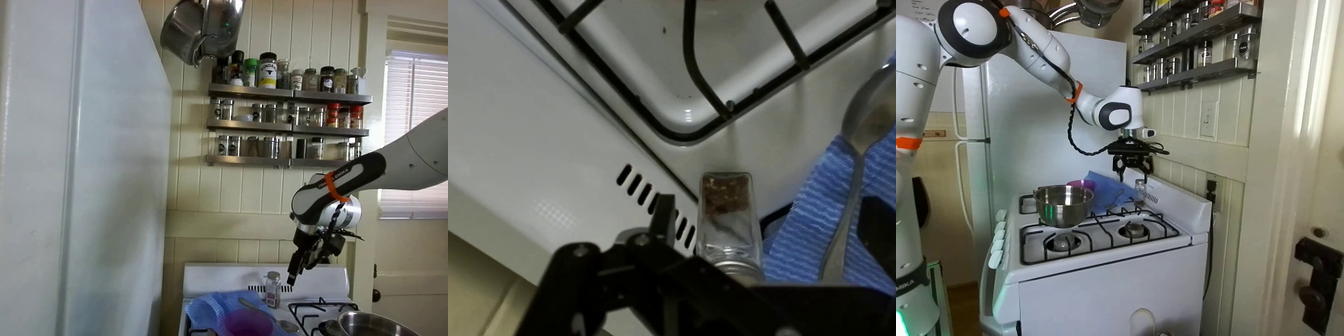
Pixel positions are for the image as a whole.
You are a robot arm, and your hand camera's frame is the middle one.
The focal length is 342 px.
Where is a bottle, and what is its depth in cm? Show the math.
Position in the image: (726, 219)
Endpoints: (698, 230), (759, 227)
Span in pixels = sqrt((759 - 698)^2 + (230 - 227)^2) = 61 px
True span ≈ 4.2 cm
Distance from the camera = focal length * true span / span in pixels = 342 * 4.2 / 61 = 23.5 cm
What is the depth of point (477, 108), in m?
0.184
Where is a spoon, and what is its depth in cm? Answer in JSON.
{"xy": [875, 112], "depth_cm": 23.6}
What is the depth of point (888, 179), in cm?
25.4
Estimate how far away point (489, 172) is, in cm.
18.0
